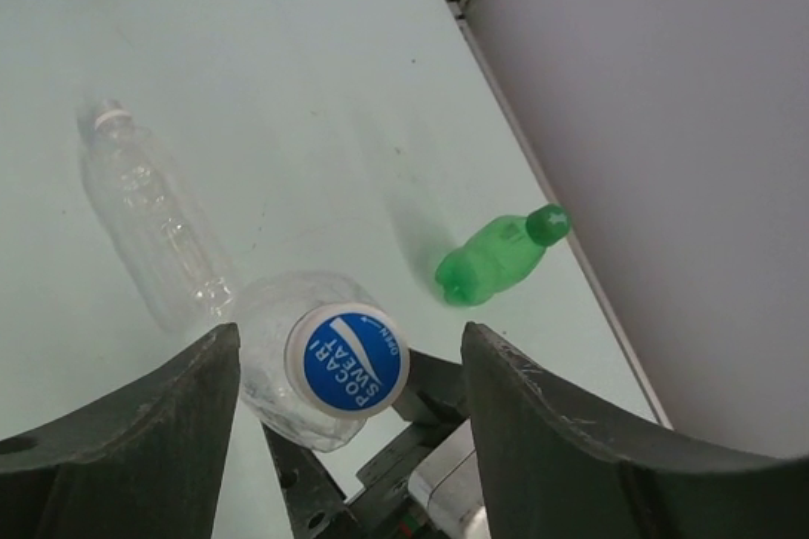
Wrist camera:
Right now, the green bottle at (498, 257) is 392 millimetres from the gripper tips.
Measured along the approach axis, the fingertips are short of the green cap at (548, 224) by 245 millimetres.
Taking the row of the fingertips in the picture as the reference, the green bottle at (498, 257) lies above it.
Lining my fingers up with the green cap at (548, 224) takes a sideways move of 157 millimetres right.
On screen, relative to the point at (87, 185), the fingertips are lower.
